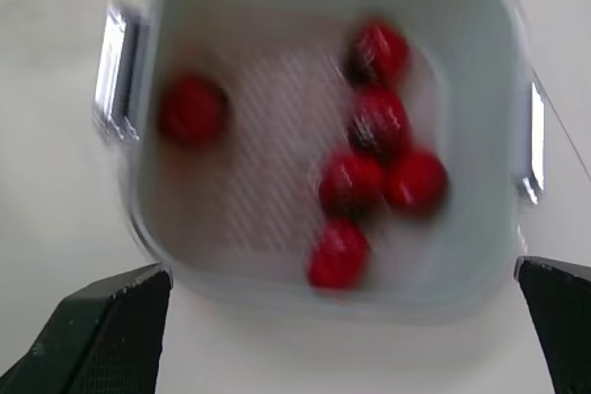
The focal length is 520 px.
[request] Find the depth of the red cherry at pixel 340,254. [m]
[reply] ~0.227 metres
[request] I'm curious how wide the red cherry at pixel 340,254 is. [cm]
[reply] ~2.4 centimetres
